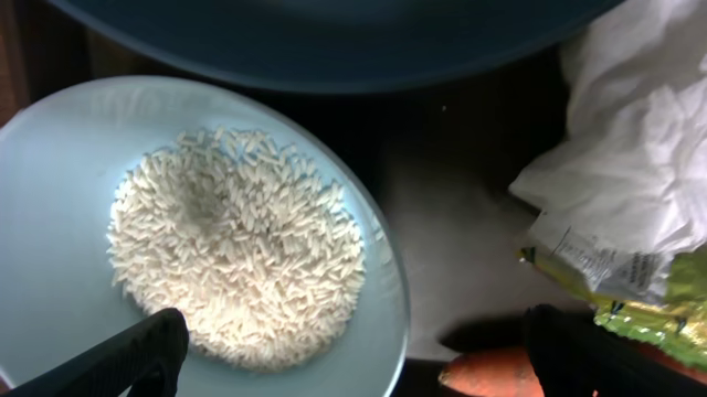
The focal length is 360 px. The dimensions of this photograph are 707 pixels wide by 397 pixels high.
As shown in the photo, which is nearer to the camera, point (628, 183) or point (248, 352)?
point (628, 183)

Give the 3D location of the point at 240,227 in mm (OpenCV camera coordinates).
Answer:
(-39, 9, 119)

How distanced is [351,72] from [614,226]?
91mm

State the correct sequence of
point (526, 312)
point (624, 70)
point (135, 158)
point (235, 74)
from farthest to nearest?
point (526, 312), point (135, 158), point (624, 70), point (235, 74)

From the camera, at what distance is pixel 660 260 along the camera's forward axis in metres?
0.115

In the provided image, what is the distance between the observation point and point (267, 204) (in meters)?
0.119

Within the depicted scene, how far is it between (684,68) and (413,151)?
75 mm

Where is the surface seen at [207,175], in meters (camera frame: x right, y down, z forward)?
(-0.050, -0.008, 0.120)

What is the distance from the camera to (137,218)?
0.407 feet

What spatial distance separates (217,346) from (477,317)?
0.102 metres

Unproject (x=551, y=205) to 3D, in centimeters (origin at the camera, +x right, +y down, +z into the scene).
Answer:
(5.9, 0.2, 10.8)

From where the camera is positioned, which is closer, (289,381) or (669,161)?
(669,161)

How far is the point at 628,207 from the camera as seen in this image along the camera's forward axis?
103 mm

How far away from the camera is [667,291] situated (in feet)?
0.368

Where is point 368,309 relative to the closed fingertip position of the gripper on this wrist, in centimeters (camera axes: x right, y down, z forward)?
(0.5, 0.3, 2.6)

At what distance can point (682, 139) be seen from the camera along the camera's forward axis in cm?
9.5

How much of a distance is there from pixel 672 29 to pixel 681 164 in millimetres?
36

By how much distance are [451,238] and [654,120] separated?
0.229ft

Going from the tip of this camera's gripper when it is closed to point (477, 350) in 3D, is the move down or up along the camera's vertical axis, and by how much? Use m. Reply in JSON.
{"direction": "down", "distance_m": 0.029}

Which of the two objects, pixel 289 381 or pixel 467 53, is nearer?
pixel 467 53

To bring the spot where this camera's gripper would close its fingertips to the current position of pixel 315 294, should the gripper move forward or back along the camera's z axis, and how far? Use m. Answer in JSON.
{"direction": "forward", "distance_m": 0.029}

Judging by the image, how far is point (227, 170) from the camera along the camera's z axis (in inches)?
4.70

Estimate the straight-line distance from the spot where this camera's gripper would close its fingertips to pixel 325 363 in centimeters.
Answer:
4.1

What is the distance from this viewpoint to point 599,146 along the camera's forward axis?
0.100 m

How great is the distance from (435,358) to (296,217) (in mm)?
87

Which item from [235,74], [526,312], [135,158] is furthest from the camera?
[526,312]

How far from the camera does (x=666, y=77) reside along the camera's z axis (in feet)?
0.302
